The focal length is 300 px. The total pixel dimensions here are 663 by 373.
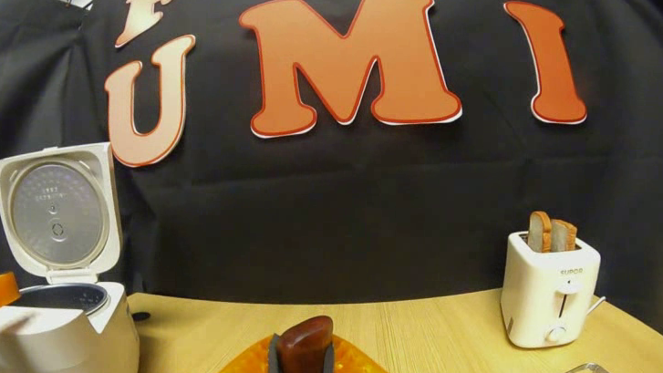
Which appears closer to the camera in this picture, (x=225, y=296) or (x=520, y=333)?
(x=520, y=333)

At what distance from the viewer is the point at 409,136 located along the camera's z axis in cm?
46.8

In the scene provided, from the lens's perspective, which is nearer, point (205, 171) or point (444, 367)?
point (444, 367)

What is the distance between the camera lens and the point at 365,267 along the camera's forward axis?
533mm

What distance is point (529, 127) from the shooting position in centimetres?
43.9

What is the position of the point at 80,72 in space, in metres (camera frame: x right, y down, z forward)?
(-0.738, -0.425, 0.567)

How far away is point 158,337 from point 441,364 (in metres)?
0.502

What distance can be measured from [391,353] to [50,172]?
0.627 metres

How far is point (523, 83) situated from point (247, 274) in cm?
69.4

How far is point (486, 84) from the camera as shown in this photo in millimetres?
433

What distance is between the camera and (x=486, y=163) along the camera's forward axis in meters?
0.465

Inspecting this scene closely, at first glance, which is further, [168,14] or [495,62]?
[168,14]

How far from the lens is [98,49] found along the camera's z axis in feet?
1.797

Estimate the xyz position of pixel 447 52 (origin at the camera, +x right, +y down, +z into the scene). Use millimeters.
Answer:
(208, -266, 428)

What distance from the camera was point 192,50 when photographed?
48.3 centimetres

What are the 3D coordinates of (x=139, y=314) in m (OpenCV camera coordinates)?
(-0.435, 0.329, 0.496)

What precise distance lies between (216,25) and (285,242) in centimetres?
52.1

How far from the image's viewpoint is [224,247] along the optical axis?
21.21 inches

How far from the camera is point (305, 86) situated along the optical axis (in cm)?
46.7

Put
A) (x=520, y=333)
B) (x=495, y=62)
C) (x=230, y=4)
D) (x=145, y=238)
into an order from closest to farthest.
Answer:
(x=520, y=333)
(x=495, y=62)
(x=230, y=4)
(x=145, y=238)

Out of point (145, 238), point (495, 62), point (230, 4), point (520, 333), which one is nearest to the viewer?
point (520, 333)

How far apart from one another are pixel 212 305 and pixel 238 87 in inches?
20.92

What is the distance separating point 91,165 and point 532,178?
2.502 ft
